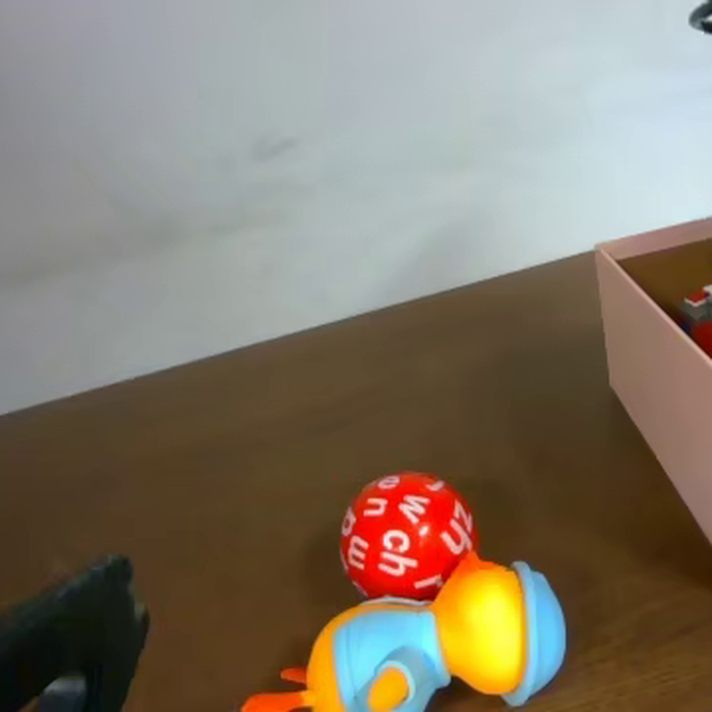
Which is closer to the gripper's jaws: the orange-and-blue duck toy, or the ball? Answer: The orange-and-blue duck toy
